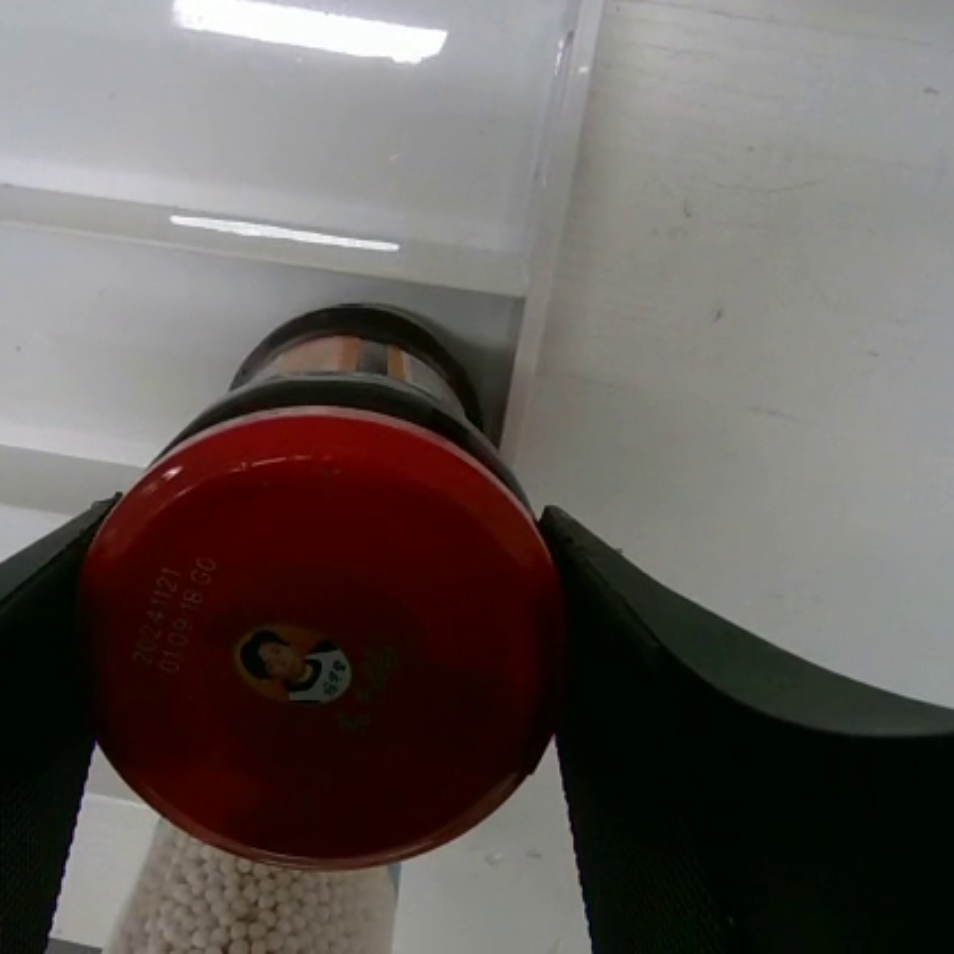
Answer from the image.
**How wide is the red-lidded jar located at (327, 631) where the fingers would close on it? Tell me briefly.**
Around 2.5 inches, I'd say.

**Depth estimate for the red-lidded jar located at (327, 631), please. Tell me briefly.**
I'd estimate 4.4 inches.

